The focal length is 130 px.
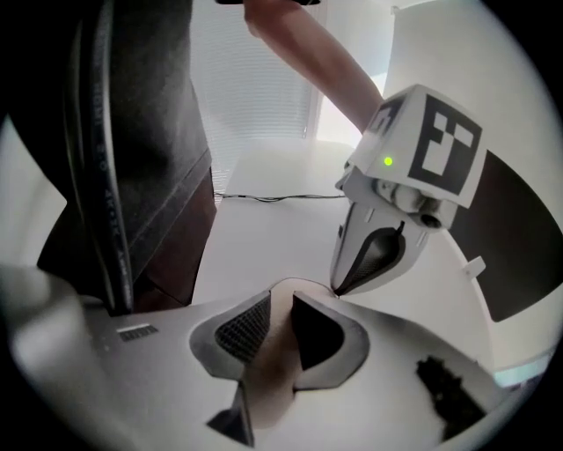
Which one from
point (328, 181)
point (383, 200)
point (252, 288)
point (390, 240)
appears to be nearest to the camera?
point (383, 200)

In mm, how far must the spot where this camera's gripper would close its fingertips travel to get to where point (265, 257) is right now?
92

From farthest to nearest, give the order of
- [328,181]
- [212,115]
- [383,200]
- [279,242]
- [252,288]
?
[212,115] > [328,181] > [279,242] > [252,288] > [383,200]

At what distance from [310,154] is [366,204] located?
492 mm

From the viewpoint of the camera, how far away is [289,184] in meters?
0.334

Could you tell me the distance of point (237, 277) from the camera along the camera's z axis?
175mm

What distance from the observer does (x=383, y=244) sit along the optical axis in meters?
0.124

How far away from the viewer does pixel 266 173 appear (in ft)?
1.229

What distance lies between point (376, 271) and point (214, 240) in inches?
9.63

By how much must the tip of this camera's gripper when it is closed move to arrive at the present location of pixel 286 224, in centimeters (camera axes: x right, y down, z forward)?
(1.3, -5.3, 13.6)

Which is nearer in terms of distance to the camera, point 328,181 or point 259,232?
point 259,232

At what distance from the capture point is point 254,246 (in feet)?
0.689

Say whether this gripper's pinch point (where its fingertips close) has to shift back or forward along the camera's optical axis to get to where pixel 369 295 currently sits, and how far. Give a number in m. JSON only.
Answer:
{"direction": "forward", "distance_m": 0.047}

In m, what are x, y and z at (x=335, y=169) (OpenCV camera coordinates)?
(0.178, -0.185, 0.412)

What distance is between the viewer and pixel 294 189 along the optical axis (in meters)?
0.318

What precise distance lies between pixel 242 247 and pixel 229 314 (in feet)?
0.504

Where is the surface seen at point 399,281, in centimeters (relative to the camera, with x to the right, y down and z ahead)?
(18.8, 9.2, 16.3)

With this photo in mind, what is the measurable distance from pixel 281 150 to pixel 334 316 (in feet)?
1.946

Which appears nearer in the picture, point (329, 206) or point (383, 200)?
point (383, 200)

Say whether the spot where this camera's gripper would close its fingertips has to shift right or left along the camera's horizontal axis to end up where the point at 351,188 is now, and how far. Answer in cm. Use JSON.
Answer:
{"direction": "right", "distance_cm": 5.8}

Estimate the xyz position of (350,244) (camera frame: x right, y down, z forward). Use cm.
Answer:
(6.0, 1.8, 10.9)

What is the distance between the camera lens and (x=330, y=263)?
0.624 ft

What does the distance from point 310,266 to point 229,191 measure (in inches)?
10.31

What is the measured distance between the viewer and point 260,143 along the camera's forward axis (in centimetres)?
59.9

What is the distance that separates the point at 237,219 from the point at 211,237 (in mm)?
60

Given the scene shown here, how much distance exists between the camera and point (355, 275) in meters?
0.137

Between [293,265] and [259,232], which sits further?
[259,232]
